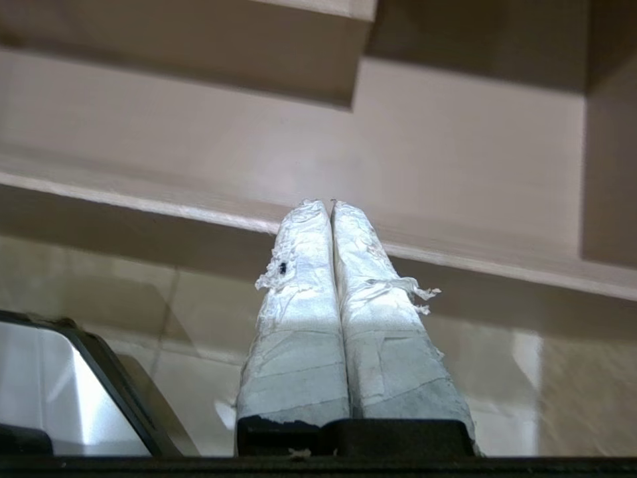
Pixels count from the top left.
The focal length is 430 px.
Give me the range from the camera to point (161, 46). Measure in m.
0.388 m

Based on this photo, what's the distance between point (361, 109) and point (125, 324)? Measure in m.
0.454 m

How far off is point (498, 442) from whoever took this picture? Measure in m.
0.634 m

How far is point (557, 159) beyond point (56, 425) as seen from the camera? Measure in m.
0.093 m

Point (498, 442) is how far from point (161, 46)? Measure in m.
0.675 m

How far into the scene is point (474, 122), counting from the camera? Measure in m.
0.459 m

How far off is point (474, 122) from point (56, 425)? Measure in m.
0.505 m

